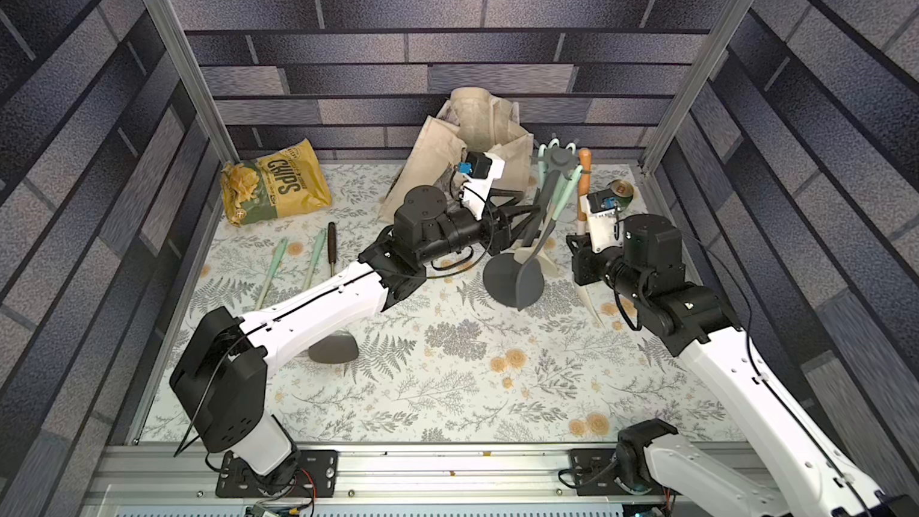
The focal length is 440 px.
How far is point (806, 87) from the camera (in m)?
0.759
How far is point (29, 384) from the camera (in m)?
0.622
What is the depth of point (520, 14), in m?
0.952
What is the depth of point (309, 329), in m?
0.493
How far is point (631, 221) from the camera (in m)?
0.587
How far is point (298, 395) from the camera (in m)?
0.844
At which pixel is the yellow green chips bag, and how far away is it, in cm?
(292, 179), 109.7 cm
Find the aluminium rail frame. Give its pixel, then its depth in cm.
(452, 497), 75.1 cm
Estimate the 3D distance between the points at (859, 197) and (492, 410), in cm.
68.7
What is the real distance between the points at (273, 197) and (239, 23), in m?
0.395
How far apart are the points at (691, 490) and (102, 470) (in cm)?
93.8
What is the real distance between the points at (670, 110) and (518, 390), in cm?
79.6
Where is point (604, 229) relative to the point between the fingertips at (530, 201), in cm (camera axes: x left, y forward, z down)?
-10.7, -2.2, 4.1
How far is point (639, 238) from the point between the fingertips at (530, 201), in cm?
17.1
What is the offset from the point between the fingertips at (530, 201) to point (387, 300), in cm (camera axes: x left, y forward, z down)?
21.7, -10.3, 13.2
